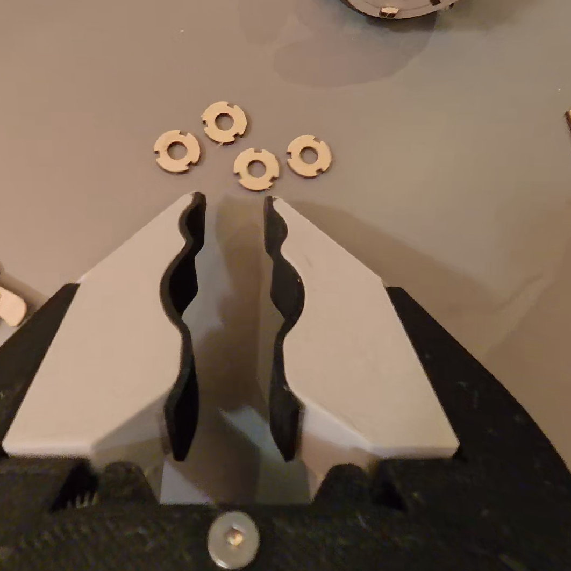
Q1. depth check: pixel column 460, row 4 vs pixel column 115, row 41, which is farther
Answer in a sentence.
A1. Of pixel column 460, row 4 and pixel column 115, row 41, the one sitting further away is pixel column 460, row 4.

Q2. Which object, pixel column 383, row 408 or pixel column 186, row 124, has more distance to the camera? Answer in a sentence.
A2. In terms of distance to the camera, between pixel column 383, row 408 and pixel column 186, row 124 the larger belongs to pixel column 186, row 124.

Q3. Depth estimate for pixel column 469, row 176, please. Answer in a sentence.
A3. Pixel column 469, row 176 lies at roughly 181 millimeters from the camera.

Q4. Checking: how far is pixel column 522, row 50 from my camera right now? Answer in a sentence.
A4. From where the picture was taken, pixel column 522, row 50 is about 194 millimeters away.

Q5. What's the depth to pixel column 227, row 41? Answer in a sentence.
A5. From the viewpoint of this photo, pixel column 227, row 41 is 170 millimeters away.

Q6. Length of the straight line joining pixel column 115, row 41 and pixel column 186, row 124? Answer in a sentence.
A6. The Euclidean distance from pixel column 115, row 41 to pixel column 186, row 124 measures 47 millimeters.

